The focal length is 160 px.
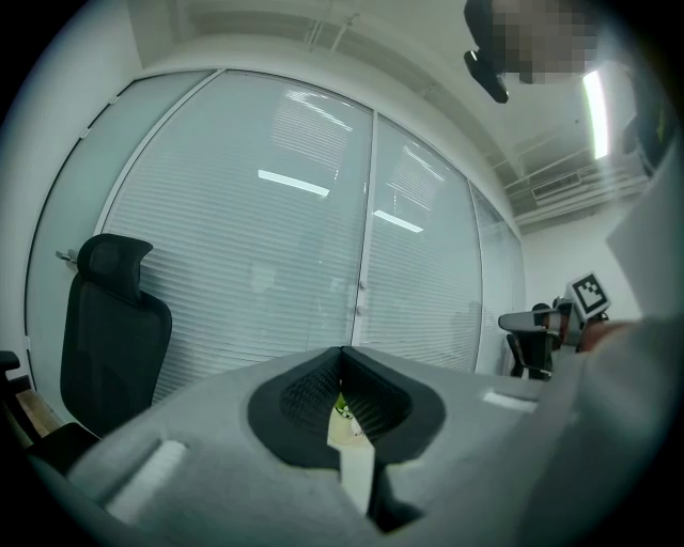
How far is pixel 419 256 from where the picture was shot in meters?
0.765

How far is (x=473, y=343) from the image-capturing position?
0.923 meters

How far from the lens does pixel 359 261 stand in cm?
62.8

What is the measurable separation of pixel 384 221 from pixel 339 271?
0.323 meters

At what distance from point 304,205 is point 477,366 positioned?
5.172 ft

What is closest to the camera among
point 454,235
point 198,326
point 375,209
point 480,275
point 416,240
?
point 198,326

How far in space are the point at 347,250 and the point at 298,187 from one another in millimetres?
311

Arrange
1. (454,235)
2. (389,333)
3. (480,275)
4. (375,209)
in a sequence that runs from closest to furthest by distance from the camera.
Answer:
(389,333)
(375,209)
(454,235)
(480,275)

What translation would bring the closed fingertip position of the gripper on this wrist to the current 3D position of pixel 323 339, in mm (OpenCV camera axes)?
(-77, 185, 427)

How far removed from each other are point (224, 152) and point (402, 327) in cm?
104.4

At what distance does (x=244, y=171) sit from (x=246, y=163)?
0.037 metres

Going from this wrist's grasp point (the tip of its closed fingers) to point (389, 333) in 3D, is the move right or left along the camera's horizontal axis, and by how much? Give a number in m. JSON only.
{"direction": "right", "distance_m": 0.188}

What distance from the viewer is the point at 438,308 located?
78.5 centimetres

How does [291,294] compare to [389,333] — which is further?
[389,333]

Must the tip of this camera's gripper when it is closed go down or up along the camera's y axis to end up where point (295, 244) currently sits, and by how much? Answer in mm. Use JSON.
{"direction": "up", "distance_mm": 148}

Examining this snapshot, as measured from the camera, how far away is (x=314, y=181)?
598mm

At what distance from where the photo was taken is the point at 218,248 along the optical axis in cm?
44.0

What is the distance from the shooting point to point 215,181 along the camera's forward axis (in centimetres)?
44.5

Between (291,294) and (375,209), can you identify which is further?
(375,209)

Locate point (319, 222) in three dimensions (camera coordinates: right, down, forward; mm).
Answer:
(-90, -181, 584)

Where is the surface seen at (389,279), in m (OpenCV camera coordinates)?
(0.198, 0.035, 0.673)

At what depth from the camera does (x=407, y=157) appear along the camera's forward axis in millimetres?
870

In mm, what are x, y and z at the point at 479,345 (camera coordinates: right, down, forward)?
(1037, 568, 948)

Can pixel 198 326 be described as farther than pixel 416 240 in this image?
No

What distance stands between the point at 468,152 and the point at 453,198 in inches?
53.44

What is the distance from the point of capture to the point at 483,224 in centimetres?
121.2

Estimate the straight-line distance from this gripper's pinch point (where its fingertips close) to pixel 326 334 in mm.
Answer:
471
